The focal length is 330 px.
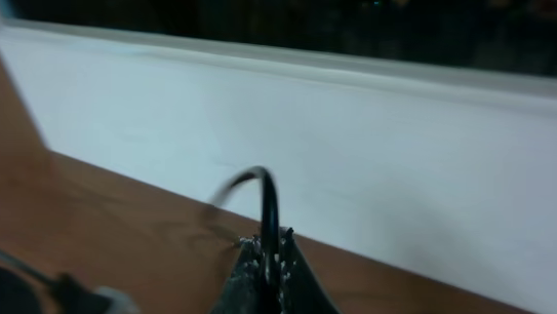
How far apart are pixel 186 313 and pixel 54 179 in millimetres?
572

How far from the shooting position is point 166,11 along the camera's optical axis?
0.65 m

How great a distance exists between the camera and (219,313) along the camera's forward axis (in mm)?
63

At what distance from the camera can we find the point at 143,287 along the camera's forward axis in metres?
0.62

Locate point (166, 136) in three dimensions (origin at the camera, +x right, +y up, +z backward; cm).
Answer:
(-24.5, 4.4, -71.6)

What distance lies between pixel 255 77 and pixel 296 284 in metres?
0.50

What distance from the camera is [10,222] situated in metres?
0.75

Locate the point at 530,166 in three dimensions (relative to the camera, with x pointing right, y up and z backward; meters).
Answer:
(0.331, -0.013, -0.453)

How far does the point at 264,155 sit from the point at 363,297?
310 mm

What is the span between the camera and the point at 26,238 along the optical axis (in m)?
0.71

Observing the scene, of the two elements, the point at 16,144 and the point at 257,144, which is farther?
the point at 16,144

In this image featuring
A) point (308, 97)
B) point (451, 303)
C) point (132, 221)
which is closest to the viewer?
point (308, 97)

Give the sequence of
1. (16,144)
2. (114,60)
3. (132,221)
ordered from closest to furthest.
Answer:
(114,60) → (132,221) → (16,144)

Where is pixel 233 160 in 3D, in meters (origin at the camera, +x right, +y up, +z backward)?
(-0.092, -0.007, -0.672)

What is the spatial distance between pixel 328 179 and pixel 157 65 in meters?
0.38

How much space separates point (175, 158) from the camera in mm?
743

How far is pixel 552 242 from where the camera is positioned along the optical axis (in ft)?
1.64

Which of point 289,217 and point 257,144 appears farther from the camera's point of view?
point 289,217

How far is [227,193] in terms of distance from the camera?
2.411 feet

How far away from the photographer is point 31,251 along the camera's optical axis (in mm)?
682

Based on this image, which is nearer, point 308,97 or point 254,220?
point 308,97

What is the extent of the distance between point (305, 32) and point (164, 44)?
0.26 metres

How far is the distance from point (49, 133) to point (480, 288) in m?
1.10
